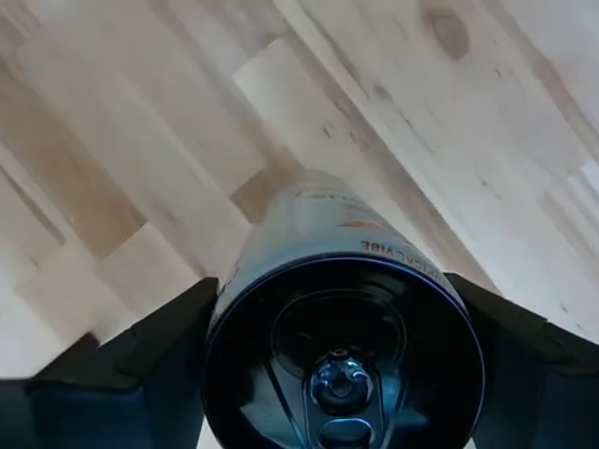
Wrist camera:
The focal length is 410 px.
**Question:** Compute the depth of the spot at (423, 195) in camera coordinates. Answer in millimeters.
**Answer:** 235 millimetres

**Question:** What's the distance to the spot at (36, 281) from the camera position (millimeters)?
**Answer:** 230 millimetres

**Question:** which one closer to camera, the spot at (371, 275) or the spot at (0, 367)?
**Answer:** The spot at (371, 275)

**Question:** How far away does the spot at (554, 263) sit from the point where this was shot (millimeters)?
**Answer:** 243 millimetres

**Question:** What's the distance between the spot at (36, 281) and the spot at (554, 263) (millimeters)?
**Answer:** 306 millimetres

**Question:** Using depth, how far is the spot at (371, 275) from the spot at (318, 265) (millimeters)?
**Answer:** 10 millimetres

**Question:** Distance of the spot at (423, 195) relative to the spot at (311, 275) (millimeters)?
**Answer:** 175 millimetres

